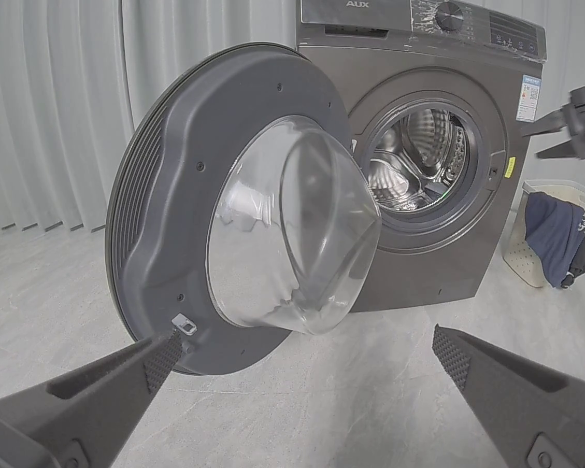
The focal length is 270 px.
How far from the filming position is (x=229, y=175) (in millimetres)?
245

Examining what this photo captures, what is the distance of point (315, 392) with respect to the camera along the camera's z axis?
2.017 ft

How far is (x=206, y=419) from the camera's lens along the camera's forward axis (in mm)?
555

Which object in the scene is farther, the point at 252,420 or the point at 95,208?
the point at 95,208

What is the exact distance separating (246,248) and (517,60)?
0.68 metres

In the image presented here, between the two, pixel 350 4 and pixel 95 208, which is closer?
pixel 350 4

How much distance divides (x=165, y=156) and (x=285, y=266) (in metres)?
0.14

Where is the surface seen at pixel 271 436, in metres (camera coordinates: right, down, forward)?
(-0.047, 0.448, 0.527)

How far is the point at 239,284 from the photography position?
271 mm

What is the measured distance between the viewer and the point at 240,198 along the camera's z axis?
0.815ft

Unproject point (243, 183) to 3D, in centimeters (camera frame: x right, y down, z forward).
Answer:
(-4.6, -4.7, 25.0)

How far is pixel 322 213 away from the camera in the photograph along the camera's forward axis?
0.27 m

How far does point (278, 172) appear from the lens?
0.815ft

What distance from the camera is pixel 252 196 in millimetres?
248

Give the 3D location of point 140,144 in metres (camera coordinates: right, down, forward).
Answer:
(-0.124, -0.069, 0.194)

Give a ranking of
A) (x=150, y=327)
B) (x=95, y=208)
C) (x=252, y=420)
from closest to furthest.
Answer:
1. (x=150, y=327)
2. (x=252, y=420)
3. (x=95, y=208)

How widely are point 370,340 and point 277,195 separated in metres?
0.64

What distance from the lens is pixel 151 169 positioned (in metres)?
0.20

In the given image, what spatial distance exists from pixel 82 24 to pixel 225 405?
1365mm

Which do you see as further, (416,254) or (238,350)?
(416,254)

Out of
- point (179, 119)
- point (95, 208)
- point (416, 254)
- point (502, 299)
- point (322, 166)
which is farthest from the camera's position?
point (95, 208)

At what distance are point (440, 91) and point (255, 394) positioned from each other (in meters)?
0.81

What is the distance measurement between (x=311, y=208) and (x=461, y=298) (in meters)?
0.80
